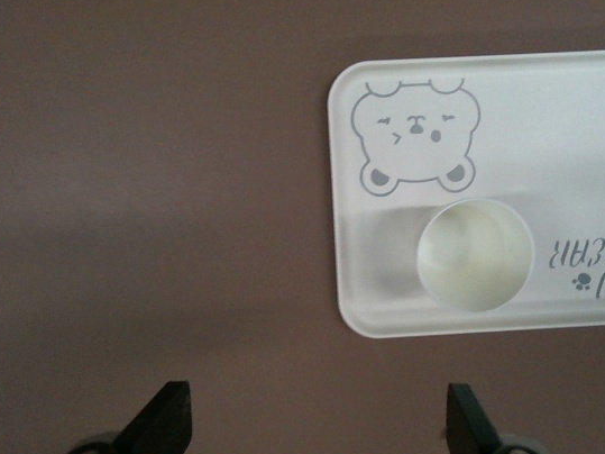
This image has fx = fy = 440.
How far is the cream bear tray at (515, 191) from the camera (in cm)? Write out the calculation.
Physical size ≈ 22.2 cm
Edges: (513, 55), (526, 327)
Size in pixels = √((526 − 513)² + (327 − 55)²) = 272 px
Distance from the camera = focal length × physical size / size in pixels = 440 × 22.2 / 272 = 35.9 cm
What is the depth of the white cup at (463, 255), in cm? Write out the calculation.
Physical size ≈ 8.8 cm
Edges: (416, 255), (532, 255)
Size in pixels = 532 − 416 = 116 px
Distance from the camera = focal length × physical size / size in pixels = 440 × 8.8 / 116 = 33.4 cm
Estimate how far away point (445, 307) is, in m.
0.37
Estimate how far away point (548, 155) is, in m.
0.35
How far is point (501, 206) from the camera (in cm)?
33.6
